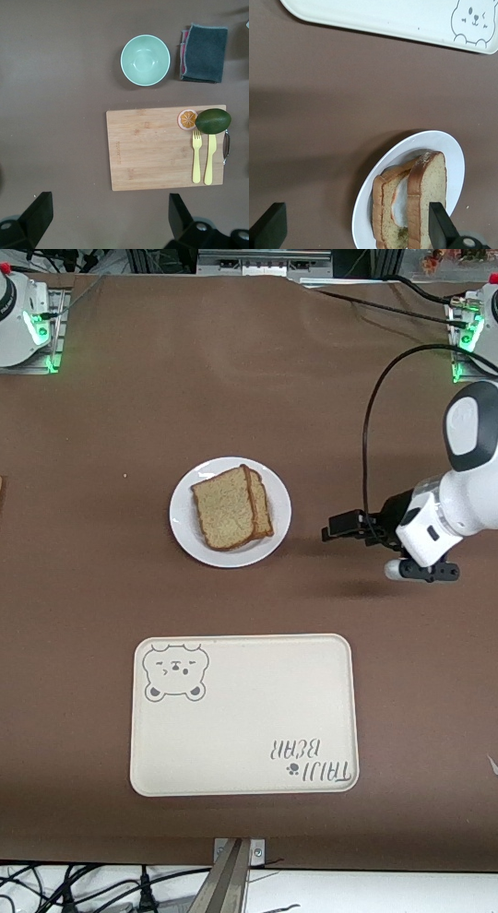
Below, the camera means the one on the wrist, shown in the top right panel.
remaining TCP advance to the plate seen at 454,169?
1. 9.8 in 2. 16.2 in
-> 1
Operator check: the plate seen at 454,169 left or right of TCP?
1. right 2. left
-> 1
